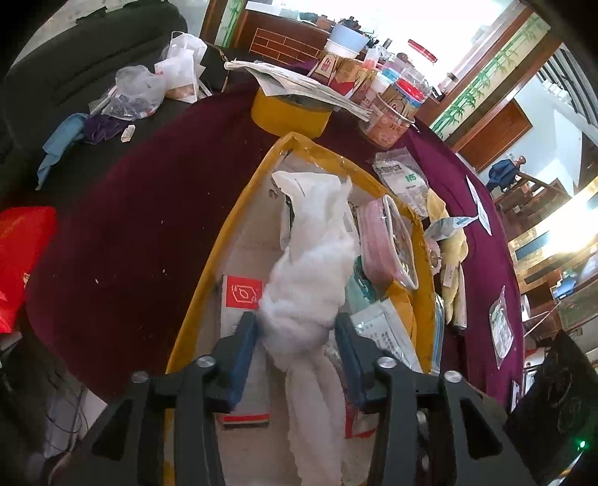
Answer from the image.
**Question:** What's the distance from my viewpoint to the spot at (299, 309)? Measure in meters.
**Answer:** 0.112 m

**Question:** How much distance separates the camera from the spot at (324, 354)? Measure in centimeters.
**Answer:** 11.9 cm

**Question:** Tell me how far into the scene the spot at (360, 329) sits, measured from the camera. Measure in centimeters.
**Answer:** 14.9 cm

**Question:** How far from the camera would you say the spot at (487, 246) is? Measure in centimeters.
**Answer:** 43.3 cm

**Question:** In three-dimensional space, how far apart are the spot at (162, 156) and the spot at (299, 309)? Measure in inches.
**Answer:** 8.1 in

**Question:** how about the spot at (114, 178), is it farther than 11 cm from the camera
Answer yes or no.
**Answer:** yes

